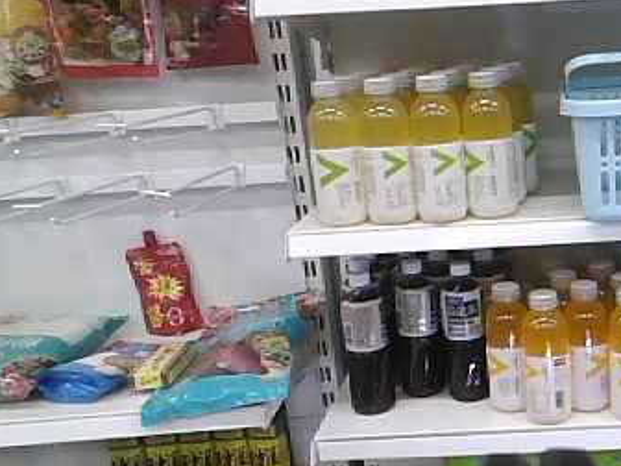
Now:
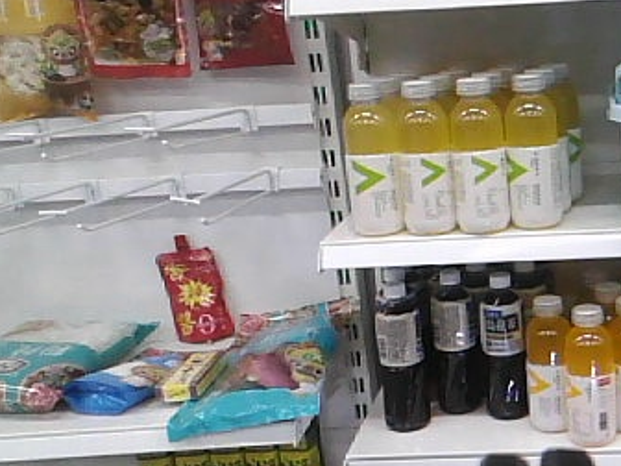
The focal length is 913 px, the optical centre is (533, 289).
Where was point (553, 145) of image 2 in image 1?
[508, 138]
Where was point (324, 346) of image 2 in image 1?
[291, 335]
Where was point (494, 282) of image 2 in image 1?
[454, 270]
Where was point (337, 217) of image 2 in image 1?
[302, 211]
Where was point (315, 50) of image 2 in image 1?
[279, 50]
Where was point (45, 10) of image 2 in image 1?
[14, 12]
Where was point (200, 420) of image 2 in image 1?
[172, 405]
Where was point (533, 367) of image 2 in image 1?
[492, 350]
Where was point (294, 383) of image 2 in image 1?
[263, 369]
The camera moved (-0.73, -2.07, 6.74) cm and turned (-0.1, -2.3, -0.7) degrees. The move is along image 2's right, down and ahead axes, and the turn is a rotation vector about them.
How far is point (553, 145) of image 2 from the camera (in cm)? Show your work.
Same point in image 1: (508, 138)
Lens distortion: small
Without the rotation = (508, 138) rotated by (0.1, 2.3, 0.7) degrees = (547, 136)
Shift in y = 136 − 145 = -9 px, too small to triangulate
Estimated depth ≈ 97.7 cm
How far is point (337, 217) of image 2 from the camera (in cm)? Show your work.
Same point in image 1: (302, 211)
Lens distortion: small
Without the rotation = (302, 211) rotated by (0.1, 2.3, 0.7) degrees = (342, 208)
Shift in y = 208 − 217 = -9 px, too small to triangulate
Estimated depth ≈ 117.1 cm
